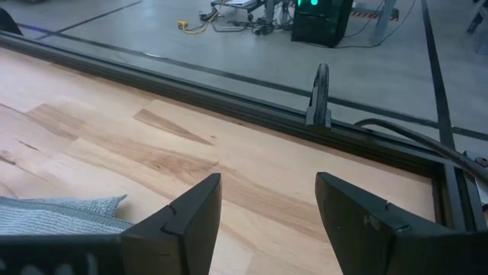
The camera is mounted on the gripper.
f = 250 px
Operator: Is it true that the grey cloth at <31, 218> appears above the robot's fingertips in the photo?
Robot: no
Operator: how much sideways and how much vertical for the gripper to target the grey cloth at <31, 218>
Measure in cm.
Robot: left: 15.8 cm, down: 5.6 cm
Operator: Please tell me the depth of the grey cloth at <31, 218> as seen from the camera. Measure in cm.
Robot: 17.0 cm
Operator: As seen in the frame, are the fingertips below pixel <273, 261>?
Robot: no
